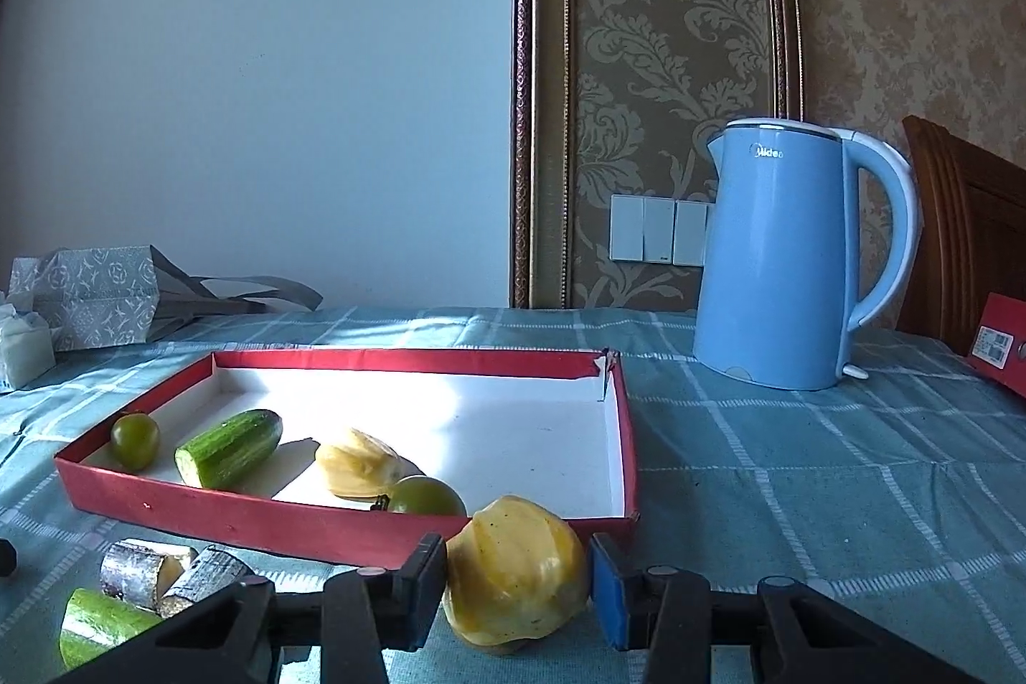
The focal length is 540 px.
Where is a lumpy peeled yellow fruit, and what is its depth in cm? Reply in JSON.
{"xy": [516, 574], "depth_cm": 12.2}
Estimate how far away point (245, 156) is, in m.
0.701
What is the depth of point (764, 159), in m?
0.379
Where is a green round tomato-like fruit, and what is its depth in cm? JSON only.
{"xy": [134, 440], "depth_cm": 26.7}
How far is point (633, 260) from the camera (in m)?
0.691
